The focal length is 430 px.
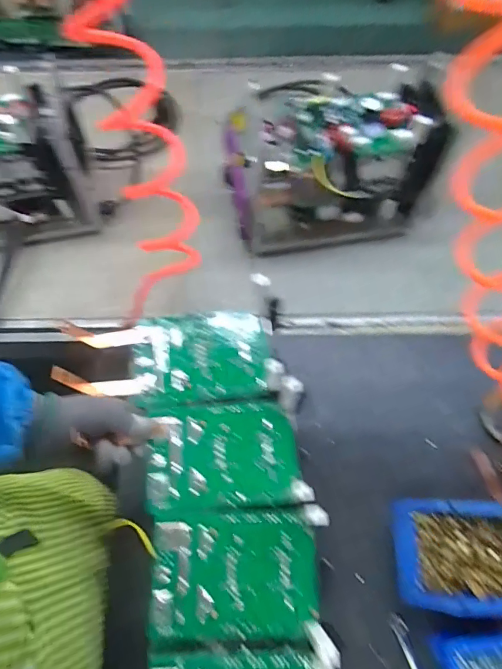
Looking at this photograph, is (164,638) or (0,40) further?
(0,40)

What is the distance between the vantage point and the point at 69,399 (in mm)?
466

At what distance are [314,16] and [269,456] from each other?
1016 millimetres

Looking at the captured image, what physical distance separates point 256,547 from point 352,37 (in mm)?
1120

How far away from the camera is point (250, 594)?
0.425m

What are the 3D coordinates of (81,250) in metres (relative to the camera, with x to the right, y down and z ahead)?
(-0.298, -0.148, 0.748)

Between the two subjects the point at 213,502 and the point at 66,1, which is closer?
the point at 213,502

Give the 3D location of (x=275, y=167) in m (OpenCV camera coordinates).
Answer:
(0.039, -0.272, 0.695)

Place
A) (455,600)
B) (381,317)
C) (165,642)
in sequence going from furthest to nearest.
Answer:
(381,317), (455,600), (165,642)

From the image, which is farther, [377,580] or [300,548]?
[377,580]

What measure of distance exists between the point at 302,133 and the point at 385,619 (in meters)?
0.635

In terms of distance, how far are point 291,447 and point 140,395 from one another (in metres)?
0.190

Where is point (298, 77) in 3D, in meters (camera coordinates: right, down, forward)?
(0.099, -0.537, 0.893)

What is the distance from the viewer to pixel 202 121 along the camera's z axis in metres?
0.893

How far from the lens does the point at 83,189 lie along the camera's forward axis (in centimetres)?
68.2

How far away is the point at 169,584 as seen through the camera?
0.428 m

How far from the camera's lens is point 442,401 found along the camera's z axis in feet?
2.113

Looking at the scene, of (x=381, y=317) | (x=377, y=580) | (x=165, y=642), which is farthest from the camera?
(x=381, y=317)

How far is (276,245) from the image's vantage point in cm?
74.4

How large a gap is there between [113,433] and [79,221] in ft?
1.432

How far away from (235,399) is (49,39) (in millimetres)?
930

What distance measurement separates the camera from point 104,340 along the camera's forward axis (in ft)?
1.807

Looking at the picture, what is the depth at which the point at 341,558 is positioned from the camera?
0.552 metres
